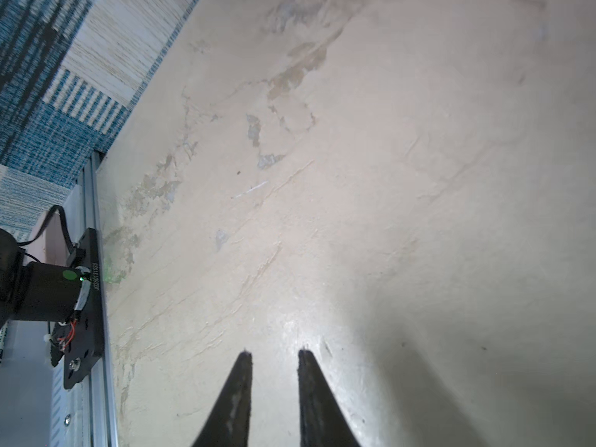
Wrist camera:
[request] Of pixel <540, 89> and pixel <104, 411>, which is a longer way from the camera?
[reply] Pixel <104, 411>, I'd say.
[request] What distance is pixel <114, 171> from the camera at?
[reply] I'd say 400 millimetres.
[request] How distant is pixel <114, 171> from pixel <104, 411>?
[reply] Somewhere around 320 millimetres.
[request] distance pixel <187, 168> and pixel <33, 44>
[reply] Around 381 millimetres.
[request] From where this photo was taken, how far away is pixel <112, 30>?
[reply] Roughly 417 millimetres from the viewpoint.
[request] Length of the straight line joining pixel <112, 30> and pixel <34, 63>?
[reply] They're about 133 millimetres apart.
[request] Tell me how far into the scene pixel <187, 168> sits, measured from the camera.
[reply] That's 272 millimetres.
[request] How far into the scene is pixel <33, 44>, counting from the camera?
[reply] 375 millimetres, roughly.
